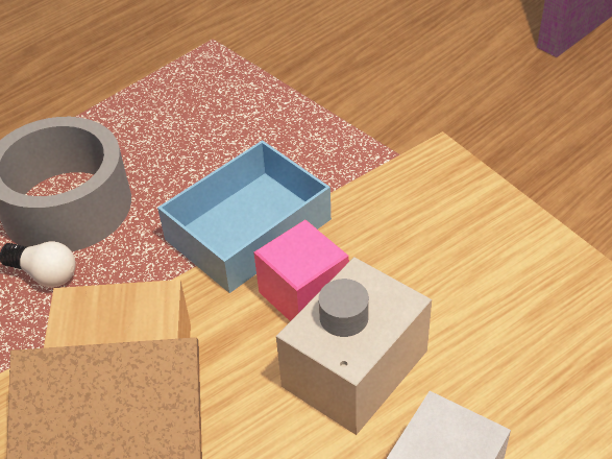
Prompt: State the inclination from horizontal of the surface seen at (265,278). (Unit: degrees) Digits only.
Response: 90

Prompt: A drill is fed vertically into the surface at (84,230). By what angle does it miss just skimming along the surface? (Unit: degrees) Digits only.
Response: 0

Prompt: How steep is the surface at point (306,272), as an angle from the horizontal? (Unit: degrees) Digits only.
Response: 1

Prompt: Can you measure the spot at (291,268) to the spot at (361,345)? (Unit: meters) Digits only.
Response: 0.083

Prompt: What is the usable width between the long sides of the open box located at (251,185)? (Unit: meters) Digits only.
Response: 0.070

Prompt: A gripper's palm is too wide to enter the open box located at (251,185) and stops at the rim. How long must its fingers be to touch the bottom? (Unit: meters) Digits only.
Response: 0.032

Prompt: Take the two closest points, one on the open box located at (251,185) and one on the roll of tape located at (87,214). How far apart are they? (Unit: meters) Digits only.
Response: 0.039

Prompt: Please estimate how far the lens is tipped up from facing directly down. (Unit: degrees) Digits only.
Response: 43

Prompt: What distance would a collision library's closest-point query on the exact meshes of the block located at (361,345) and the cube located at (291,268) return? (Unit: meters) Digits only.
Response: 0.010

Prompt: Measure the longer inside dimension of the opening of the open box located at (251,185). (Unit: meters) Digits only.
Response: 0.096

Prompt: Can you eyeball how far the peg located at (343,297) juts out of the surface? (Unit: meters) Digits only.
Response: 0.019

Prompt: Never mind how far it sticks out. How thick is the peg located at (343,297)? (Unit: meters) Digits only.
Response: 0.030

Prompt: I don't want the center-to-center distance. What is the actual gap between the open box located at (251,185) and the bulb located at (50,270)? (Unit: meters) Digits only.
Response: 0.066

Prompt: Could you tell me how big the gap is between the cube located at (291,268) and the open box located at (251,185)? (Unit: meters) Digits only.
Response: 0.015

